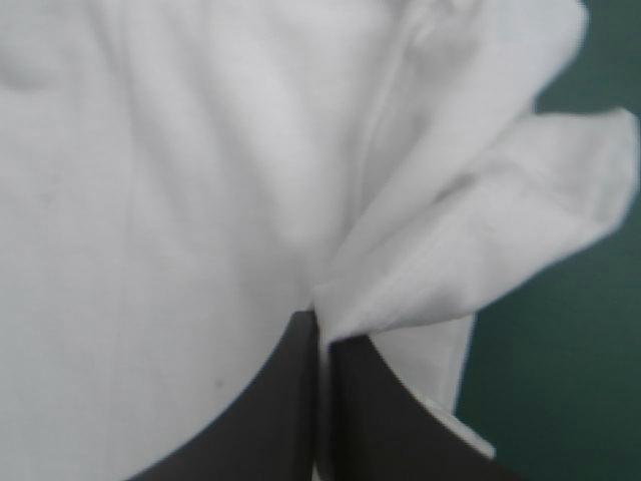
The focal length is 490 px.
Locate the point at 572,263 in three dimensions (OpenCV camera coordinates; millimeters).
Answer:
(82, 15, 162)

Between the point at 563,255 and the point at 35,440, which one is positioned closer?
the point at 563,255

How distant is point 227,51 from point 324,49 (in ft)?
0.11

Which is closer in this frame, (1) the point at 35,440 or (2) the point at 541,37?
(2) the point at 541,37

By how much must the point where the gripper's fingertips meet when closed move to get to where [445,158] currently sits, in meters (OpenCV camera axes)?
(0.036, -0.049, 0.023)

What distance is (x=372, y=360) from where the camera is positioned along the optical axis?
0.09m

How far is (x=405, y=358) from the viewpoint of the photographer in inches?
6.48

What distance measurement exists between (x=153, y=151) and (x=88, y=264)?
2.02 inches

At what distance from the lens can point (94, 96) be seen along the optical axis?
7.34 inches

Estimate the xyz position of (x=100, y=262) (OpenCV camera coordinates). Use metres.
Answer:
(-0.084, 0.017, 0.191)

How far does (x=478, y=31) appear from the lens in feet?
0.50

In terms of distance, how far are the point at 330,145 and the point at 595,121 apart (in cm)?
8.4

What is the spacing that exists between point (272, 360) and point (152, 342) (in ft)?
0.37

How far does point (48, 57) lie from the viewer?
0.618 ft

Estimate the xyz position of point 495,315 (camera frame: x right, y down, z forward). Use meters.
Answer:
(0.059, 0.033, 0.168)

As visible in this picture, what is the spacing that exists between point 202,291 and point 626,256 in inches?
5.68

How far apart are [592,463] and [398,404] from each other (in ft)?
0.42

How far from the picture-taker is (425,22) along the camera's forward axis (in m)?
0.16

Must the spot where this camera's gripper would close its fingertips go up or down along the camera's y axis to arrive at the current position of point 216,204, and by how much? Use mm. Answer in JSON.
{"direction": "up", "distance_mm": 37}

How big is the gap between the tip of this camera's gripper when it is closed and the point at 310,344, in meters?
0.02

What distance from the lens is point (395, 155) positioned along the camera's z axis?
16.0 cm

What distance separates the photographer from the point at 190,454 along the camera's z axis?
2.52 inches

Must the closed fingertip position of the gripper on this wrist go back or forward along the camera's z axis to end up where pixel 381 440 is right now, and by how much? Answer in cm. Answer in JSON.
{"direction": "back", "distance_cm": 5.4}

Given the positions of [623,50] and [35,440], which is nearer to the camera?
[623,50]

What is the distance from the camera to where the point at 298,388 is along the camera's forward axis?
8.4 cm
